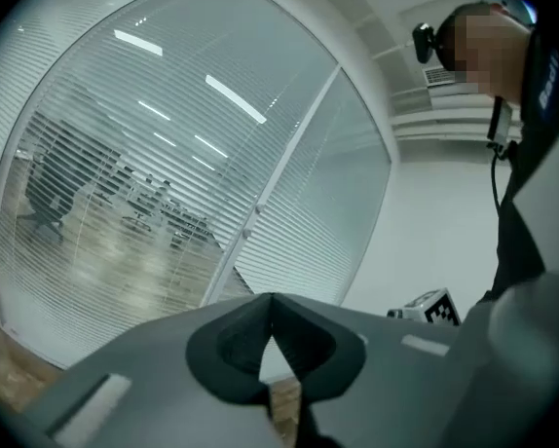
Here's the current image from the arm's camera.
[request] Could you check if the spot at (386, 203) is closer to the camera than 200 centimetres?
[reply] yes
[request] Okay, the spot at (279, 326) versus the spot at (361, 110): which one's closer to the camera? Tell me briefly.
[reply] Closer: the spot at (279, 326)
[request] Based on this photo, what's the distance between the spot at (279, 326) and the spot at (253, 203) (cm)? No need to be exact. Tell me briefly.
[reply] Approximately 44 centimetres.
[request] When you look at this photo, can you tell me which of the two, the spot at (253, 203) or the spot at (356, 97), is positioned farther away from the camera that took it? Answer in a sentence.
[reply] The spot at (356, 97) is farther.
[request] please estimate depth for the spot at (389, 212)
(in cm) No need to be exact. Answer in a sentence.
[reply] It's 117 centimetres away.
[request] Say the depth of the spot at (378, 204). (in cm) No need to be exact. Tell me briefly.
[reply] Approximately 109 centimetres.
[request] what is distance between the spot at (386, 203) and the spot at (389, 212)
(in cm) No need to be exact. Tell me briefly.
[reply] roughly 9 centimetres
